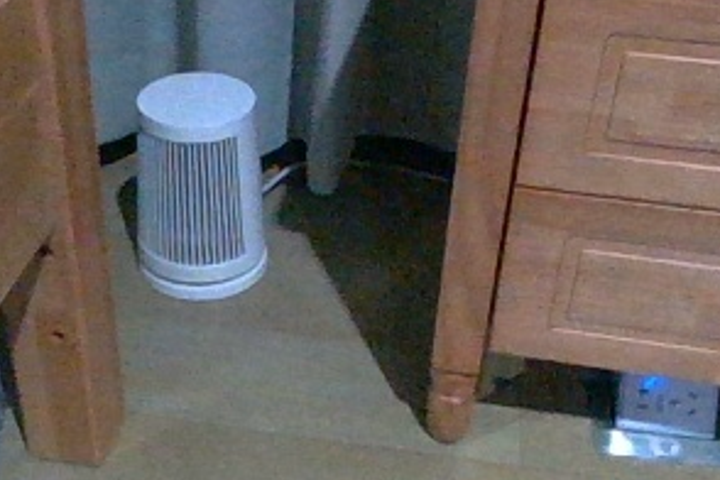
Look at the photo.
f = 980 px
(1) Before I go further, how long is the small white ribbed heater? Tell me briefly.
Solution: Best guess, 218 millimetres.
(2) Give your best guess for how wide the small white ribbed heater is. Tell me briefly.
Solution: Probably around 115 millimetres.
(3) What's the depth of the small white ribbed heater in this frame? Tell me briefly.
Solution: Roughly 888 millimetres.
